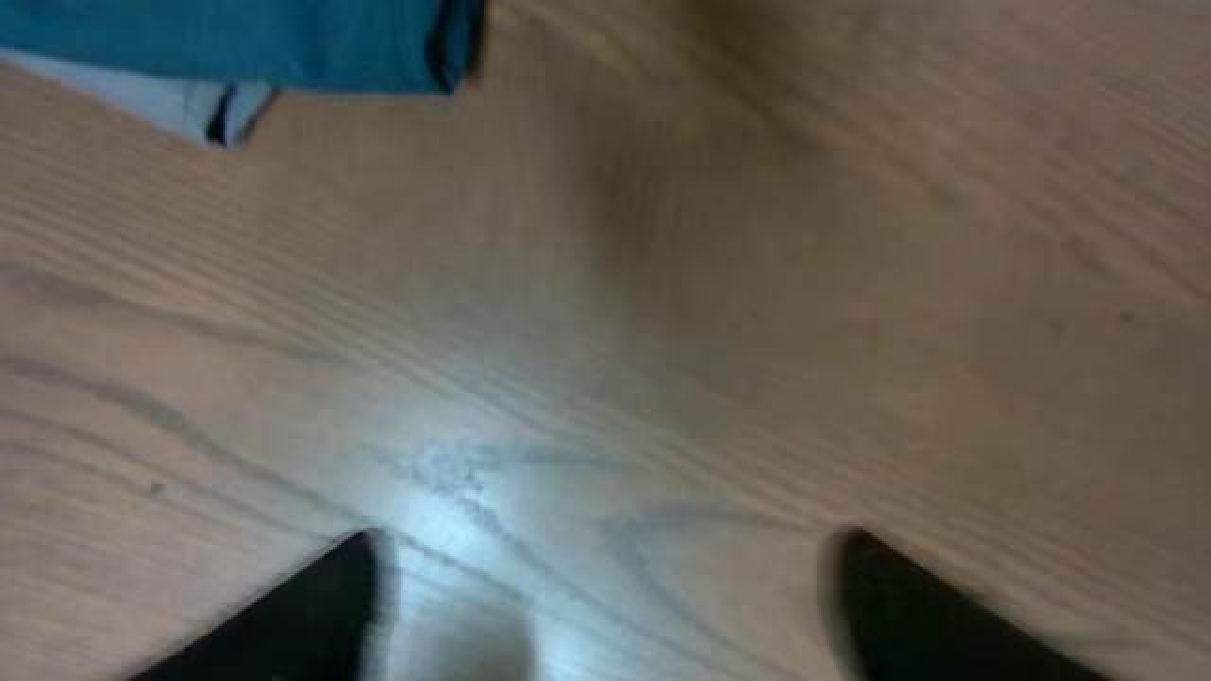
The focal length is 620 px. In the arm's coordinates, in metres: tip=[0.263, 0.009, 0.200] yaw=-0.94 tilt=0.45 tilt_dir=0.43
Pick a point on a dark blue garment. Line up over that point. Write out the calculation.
Dark blue garment: pixel (375, 46)
Spot straight below the gripper: (564, 402)
Gap right in the picture ~ -0.079 m
Gap up in the picture ~ 0.147 m
Picture right, in the arm's axes = (cos(yaw), sin(yaw)) = (cos(-0.94), sin(-0.94)) = (0.590, -0.808)
Picture up, in the arm's axes = (-sin(yaw), cos(yaw)) = (0.808, 0.590)
Move = gap right * picture right + gap up * picture up = -0.079 * (0.590, -0.808) + 0.147 * (0.808, 0.590) = (0.072, 0.151) m
New position = tip + move = (0.263, 0.009) + (0.072, 0.151) = (0.335, 0.160) m
Distance to move = sqrt(0.072**2 + 0.151**2) = 0.167 m
Already lined up (within 0.02 m)? 0.167 >= 0.02, so no
